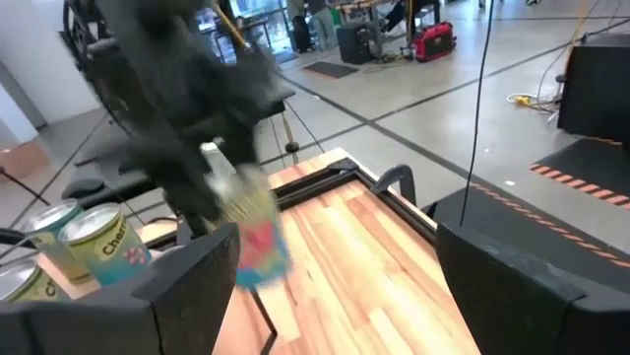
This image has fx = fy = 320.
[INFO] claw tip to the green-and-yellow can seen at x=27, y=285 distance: 0.35 m
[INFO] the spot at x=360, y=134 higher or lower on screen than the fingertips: higher
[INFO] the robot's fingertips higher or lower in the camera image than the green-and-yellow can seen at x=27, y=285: higher
